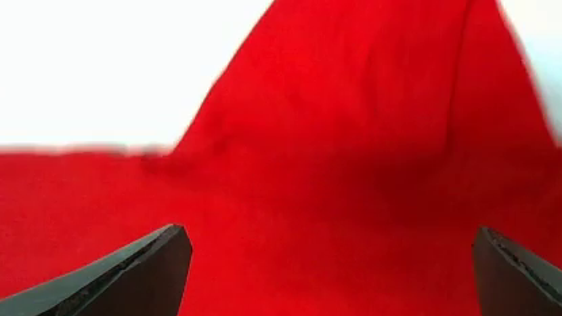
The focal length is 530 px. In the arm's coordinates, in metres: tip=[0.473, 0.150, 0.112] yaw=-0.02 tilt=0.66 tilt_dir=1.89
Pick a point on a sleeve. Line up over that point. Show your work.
Sleeve: at (379, 79)
Where the gripper would land: (392, 163)
Error right in the image ~ -0.007 m
Error up in the image ~ 0.037 m
Image right, in the arm's axes = (cos(yaw), sin(yaw)) = (cos(-0.02), sin(-0.02)) = (1.000, -0.020)
Image up, in the arm's axes = (-sin(yaw), cos(yaw)) = (0.020, 1.000)
Move = error right * image right + error up * image up = -0.007 * (1.000, -0.020) + 0.037 * (0.020, 1.000) = (-0.006, 0.037) m
Goal = tip + move = (0.473, 0.150) + (-0.006, 0.037) = (0.467, 0.187) m
Length of the move = sqrt((-0.006)**2 + 0.037**2) = 0.037 m
Already lined up (within 0.02 m)? 0.037 >= 0.02, so no
